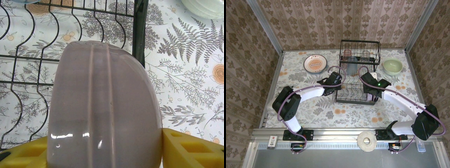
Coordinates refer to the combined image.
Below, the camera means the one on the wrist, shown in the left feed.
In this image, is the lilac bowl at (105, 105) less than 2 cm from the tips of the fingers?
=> no
